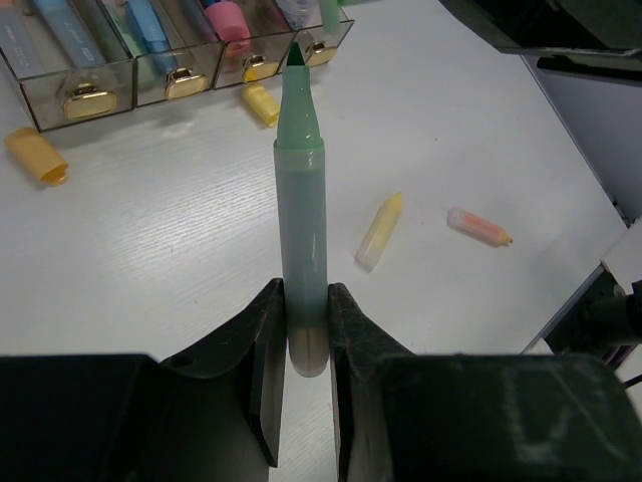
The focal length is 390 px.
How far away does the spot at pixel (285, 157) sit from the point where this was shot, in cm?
10.1 centimetres.

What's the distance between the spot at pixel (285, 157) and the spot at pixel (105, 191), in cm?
27.7 centimetres.

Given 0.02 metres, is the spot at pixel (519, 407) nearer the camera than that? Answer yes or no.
No.

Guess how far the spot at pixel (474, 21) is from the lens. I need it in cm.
11.1 centimetres.

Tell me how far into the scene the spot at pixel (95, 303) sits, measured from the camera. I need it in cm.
29.3 centimetres.

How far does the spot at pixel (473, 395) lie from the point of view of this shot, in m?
0.032 metres.

